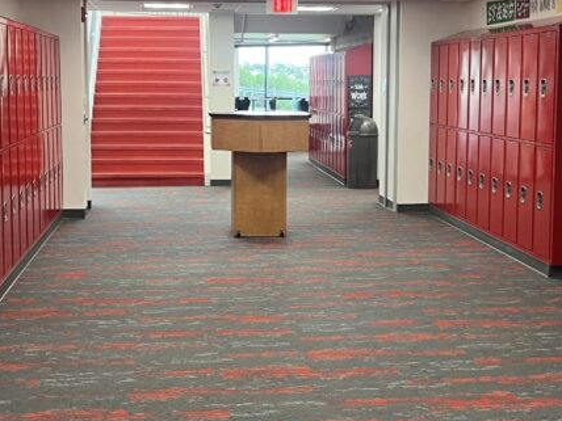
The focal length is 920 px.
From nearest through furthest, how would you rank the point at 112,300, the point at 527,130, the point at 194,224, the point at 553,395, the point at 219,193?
1. the point at 553,395
2. the point at 112,300
3. the point at 527,130
4. the point at 194,224
5. the point at 219,193

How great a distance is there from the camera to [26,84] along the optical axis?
26.9 feet

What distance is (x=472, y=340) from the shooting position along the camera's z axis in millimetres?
6129

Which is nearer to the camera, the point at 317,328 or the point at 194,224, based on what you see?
the point at 317,328

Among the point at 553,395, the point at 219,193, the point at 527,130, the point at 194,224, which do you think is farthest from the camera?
the point at 219,193

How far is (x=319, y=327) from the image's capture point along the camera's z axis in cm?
648

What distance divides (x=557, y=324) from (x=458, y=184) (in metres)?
4.38

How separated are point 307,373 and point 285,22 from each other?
1659cm

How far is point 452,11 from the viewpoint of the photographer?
1169 centimetres

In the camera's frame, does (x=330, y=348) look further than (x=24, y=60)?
No

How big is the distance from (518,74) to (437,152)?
298 centimetres

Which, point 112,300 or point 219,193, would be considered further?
point 219,193

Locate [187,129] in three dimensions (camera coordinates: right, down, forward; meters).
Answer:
(-1.64, -1.43, 16.17)

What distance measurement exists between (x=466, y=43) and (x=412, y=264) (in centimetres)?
301

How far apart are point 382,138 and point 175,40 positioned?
6.56 metres

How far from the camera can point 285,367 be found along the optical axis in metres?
5.55

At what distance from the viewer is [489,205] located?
9.68 metres

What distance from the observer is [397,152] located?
12021mm

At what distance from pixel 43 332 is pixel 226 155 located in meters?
9.14

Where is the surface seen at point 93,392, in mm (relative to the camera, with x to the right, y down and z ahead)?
(-1020, 995, 5110)

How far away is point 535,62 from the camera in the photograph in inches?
328

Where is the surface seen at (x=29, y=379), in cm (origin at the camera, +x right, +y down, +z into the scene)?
(-143, 96, 534)

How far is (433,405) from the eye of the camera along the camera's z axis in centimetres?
488
